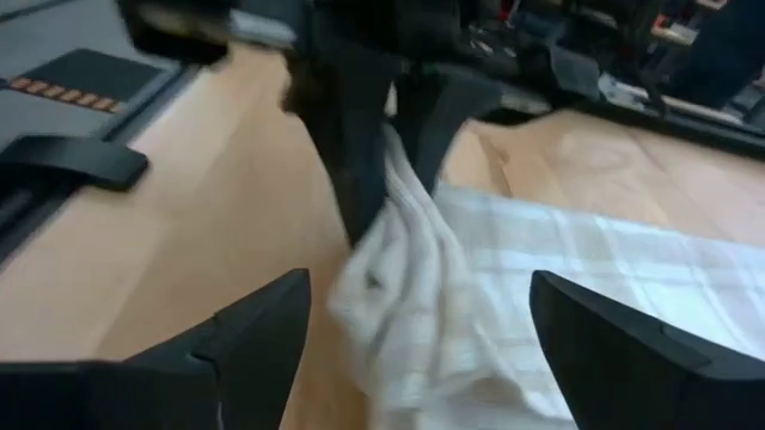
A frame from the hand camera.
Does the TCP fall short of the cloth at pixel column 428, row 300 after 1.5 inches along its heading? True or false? false
